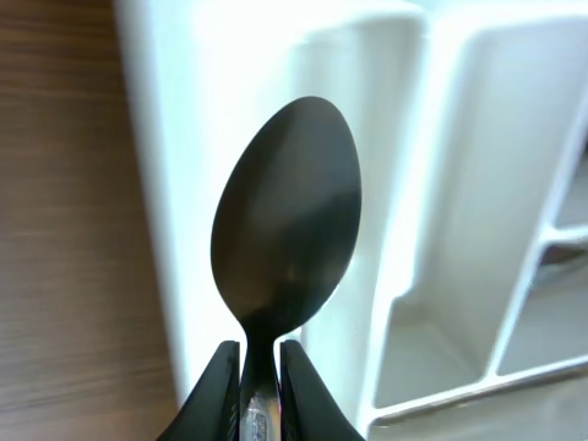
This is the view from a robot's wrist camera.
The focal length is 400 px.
Compute the depth of the point at <105, 393> in camera coordinates. About 21.7cm.
how far between the point at <467, 81> and the point at <4, 346> About 26.0cm.
Hey, which is nearer the camera, the point at <482, 234> or the point at <434, 32>? The point at <434, 32>.
Which one is deeper in the image, the point at <425, 327> or the point at <4, 346>? The point at <425, 327>.
